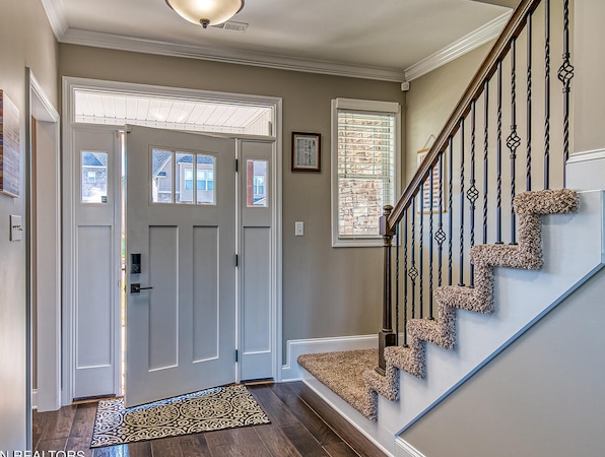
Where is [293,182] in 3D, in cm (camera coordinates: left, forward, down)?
(7, 394, -39)

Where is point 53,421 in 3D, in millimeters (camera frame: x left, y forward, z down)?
(1622, 3062, 1259)

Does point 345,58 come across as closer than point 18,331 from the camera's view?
No

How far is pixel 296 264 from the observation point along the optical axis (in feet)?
12.9

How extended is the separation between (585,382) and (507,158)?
6.17ft

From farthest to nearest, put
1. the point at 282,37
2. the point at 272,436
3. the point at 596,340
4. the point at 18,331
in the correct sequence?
the point at 282,37 > the point at 272,436 > the point at 18,331 > the point at 596,340

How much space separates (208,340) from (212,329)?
9 cm

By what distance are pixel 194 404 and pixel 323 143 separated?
7.53ft

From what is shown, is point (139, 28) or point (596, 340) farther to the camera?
point (139, 28)

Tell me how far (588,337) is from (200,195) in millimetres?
2745

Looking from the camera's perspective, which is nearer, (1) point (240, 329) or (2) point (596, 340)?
(2) point (596, 340)

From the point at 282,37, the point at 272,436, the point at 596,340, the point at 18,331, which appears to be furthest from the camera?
the point at 282,37

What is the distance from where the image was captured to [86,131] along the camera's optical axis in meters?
3.43

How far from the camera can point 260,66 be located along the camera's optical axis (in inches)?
152

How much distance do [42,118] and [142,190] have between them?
79cm

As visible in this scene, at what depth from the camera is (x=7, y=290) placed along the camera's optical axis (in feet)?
6.41

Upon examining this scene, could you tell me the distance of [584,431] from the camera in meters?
1.55

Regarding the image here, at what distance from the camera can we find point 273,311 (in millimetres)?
3867

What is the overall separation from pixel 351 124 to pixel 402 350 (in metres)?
2.29

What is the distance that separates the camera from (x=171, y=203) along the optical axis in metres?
3.45

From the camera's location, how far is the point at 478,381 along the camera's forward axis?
6.60 ft

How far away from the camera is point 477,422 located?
78.8 inches

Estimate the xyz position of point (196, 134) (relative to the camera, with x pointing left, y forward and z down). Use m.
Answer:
(0.80, 3.57, -0.71)
